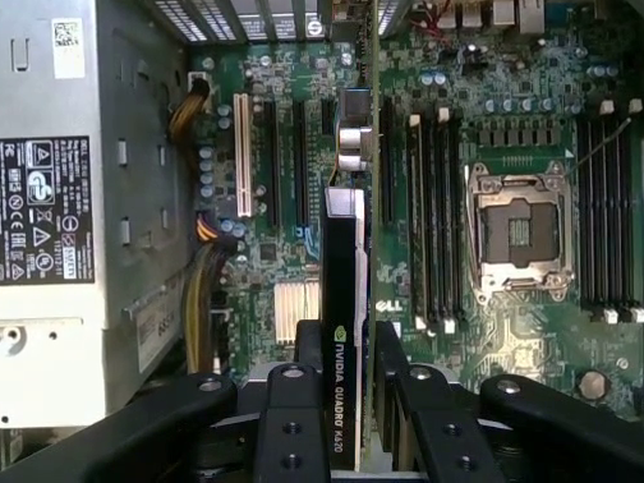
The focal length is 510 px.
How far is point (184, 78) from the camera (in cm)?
35.8
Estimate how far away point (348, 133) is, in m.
0.145
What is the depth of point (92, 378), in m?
0.224
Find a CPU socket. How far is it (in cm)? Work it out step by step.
Position in the image: (520, 233)
Edges: (517, 175), (521, 289)
Span in pixels = sqrt((521 - 517)**2 + (289 - 175)**2) = 114 px
True span ~ 8.2 cm
Depth = focal length * true span / span in pixels = 510 * 8.2 / 114 = 36.7 cm
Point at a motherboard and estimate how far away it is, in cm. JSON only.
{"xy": [504, 122], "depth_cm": 36.1}
